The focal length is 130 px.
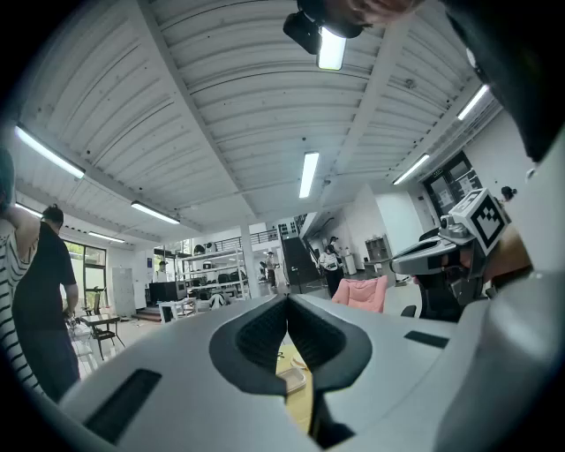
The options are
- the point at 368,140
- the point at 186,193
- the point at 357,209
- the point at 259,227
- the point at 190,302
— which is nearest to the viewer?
the point at 368,140

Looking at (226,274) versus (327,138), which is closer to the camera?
(327,138)

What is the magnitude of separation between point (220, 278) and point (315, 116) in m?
4.075

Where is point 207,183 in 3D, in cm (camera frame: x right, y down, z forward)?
(-147.3, -85.9, 228.4)

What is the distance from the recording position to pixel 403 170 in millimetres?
2999

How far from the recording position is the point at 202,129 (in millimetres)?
1167

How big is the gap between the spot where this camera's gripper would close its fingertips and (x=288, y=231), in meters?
5.879

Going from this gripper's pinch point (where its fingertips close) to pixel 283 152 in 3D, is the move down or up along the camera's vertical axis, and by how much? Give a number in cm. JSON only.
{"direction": "up", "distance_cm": 130.1}

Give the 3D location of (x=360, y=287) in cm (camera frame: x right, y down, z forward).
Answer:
(86.2, 67.8, 132.8)

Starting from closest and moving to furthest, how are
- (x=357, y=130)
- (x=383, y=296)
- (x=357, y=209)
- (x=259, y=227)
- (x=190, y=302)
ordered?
1. (x=383, y=296)
2. (x=357, y=130)
3. (x=190, y=302)
4. (x=357, y=209)
5. (x=259, y=227)

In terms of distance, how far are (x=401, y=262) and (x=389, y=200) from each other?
13.890 feet

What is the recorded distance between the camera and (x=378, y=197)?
3232 mm

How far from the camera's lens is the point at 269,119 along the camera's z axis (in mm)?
1423

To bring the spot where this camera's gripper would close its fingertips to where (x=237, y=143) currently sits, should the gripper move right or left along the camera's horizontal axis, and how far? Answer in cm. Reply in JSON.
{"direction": "left", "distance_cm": 67.7}

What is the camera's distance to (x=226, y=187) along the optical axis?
101.05 inches

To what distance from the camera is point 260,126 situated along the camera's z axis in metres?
1.498

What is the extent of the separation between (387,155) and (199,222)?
211.16 inches

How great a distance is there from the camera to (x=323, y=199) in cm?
382.8

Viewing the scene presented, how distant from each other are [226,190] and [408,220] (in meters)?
4.817

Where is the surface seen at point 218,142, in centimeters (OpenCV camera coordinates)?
(-91.5, -118.2, 155.1)

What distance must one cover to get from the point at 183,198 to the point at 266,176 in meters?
1.888

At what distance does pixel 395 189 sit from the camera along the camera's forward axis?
335.3 centimetres

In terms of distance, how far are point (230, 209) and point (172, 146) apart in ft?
7.408

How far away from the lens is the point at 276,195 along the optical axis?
10.920 feet

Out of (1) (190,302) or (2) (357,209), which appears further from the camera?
(2) (357,209)

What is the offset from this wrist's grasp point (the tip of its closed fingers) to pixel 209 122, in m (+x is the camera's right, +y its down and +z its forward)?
(-0.917, -1.336, 1.130)

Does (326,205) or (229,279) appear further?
(326,205)
